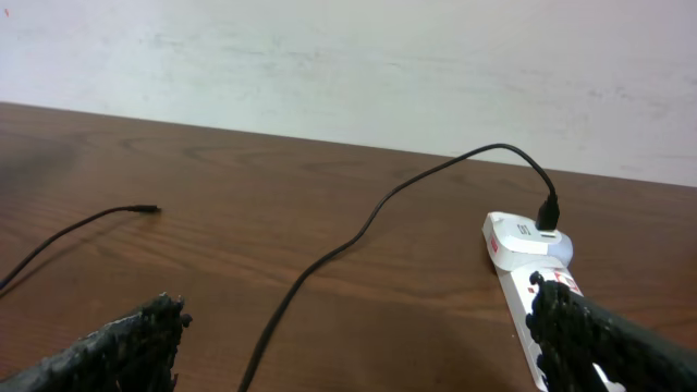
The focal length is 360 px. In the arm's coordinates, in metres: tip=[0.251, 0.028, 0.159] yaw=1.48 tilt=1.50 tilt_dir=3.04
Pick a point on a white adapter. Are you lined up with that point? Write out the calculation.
White adapter: at (526, 249)
Going straight down, the gripper lands: below the picture
Offset right in the picture ≈ 0.166 m
Offset up in the picture ≈ 0.184 m
Picture right, in the arm's axes = (cos(yaw), sin(yaw)) = (cos(1.48), sin(1.48)) = (0.091, 0.996)
Picture up, in the arm's axes = (-sin(yaw), cos(yaw)) = (-0.996, 0.091)
Move = offset right · picture right + offset up · picture up = 0.166 · (0.091, 0.996) + 0.184 · (-0.996, 0.091) = (-0.168, 0.182) m
Goal = tip + move = (0.251, 0.028) + (-0.168, 0.182) = (0.083, 0.210) m
Distance to move = √((-0.168)² + 0.182²) = 0.248 m
Lined up (within 0.02 m)? 0.248 ≥ 0.02, so no
